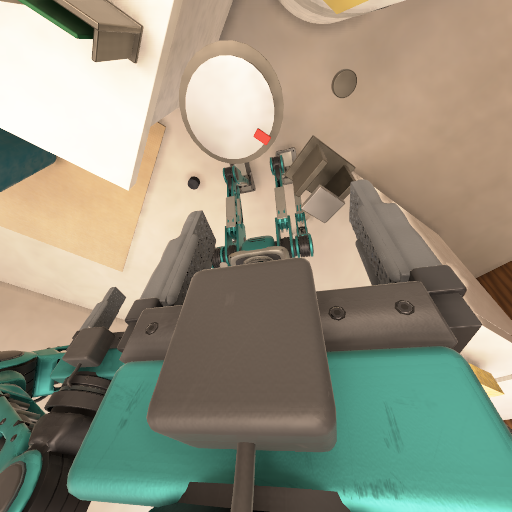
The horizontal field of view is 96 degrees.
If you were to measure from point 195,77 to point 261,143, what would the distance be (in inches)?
5.47

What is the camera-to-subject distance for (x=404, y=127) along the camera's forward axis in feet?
3.97

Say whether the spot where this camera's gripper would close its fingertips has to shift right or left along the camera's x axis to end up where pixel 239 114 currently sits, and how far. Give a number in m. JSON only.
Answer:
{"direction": "left", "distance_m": 0.041}

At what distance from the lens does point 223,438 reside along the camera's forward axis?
0.126 ft

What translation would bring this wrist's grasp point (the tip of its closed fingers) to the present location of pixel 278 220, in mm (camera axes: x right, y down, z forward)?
(71, -105, 703)

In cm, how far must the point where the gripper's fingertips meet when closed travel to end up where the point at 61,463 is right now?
26.7

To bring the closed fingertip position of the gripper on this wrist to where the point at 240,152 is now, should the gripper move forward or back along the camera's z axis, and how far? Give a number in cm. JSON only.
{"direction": "forward", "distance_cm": 26.8}

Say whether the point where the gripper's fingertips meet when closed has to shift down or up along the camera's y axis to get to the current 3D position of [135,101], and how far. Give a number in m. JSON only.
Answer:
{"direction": "up", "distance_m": 0.245}

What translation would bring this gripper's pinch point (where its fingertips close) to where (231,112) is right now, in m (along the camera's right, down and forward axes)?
(-0.054, -0.210, 0.225)

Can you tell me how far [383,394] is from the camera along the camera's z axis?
0.05 metres

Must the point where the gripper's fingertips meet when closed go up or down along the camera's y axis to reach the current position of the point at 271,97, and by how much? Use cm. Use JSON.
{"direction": "up", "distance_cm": 22.3}

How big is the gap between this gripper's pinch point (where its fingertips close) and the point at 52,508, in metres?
0.28

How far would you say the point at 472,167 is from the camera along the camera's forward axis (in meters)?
1.33

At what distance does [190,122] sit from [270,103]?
0.14 meters

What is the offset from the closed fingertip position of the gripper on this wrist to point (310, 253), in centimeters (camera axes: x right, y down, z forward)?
(18.4, 1.9, 67.5)

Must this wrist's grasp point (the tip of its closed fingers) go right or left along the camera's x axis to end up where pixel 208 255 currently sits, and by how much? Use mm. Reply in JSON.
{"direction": "left", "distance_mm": 45}

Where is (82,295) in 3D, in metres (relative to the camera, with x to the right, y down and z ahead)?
(-1.848, 0.421, 2.439)

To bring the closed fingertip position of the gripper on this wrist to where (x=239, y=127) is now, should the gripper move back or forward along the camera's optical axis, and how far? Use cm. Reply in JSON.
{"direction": "forward", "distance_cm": 24.0}

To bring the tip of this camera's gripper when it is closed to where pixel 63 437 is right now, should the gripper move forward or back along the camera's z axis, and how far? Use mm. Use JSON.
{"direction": "forward", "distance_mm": 41}

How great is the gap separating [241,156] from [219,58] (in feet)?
0.46
